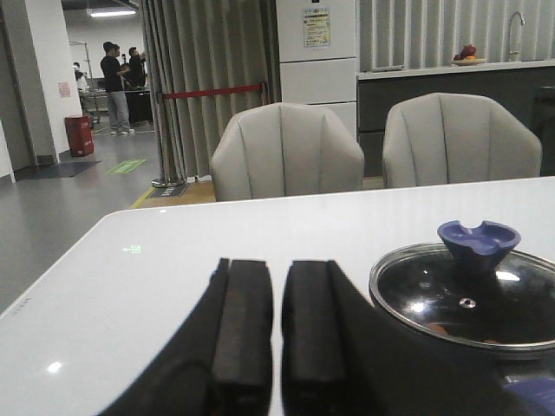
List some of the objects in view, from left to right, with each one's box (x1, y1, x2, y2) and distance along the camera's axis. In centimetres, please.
1. beige chair: [211, 103, 363, 201], 140.2 cm
2. beige chair: [382, 93, 542, 187], 138.4 cm

